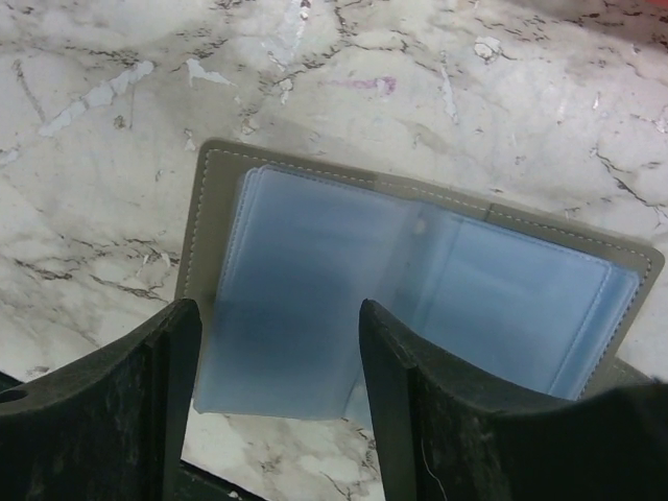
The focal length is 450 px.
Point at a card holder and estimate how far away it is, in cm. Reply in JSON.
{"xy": [517, 300], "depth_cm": 15.9}
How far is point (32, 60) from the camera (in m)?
0.180
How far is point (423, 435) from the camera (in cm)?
7.5
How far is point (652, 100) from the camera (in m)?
0.139
